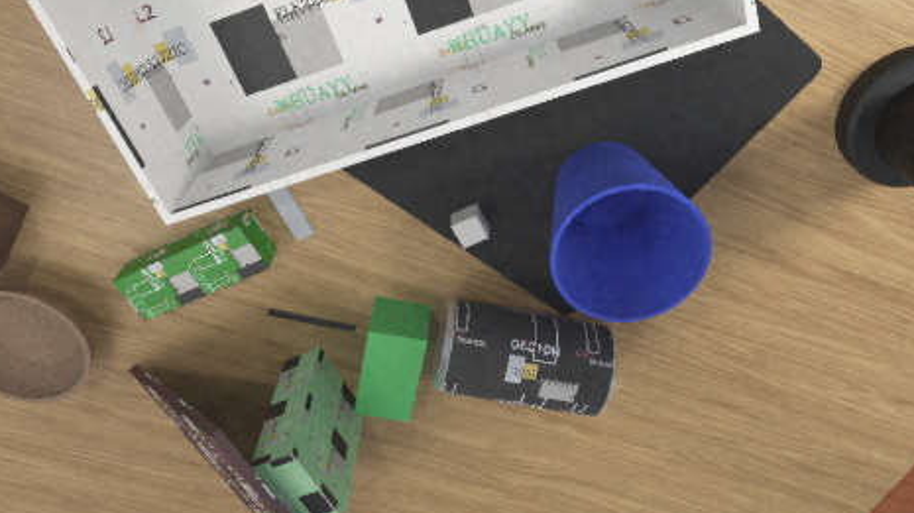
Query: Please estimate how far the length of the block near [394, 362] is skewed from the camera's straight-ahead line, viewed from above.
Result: Around 11 degrees
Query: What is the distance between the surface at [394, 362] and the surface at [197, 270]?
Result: Around 0.15 meters
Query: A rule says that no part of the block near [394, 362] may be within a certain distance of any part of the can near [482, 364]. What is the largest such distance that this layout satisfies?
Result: Around 0.01 meters
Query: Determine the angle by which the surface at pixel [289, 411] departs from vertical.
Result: Around 0 degrees
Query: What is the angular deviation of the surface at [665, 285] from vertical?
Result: Around 9 degrees
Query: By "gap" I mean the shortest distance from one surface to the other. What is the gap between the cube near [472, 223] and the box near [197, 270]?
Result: Around 0.13 meters
